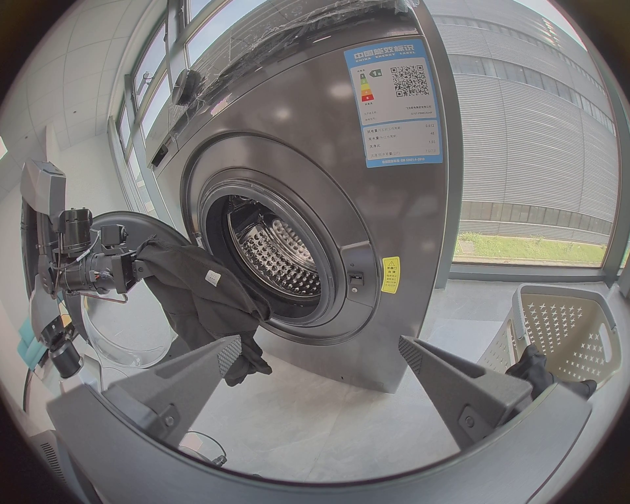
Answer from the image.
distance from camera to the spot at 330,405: 41.6 cm
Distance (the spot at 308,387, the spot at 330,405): 9.6 cm
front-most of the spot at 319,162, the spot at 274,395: the spot at 319,162
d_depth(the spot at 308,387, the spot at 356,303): 23.2 cm
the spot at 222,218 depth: 36.1 cm
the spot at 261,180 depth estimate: 20.8 cm
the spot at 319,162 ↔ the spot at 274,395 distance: 67.8 cm
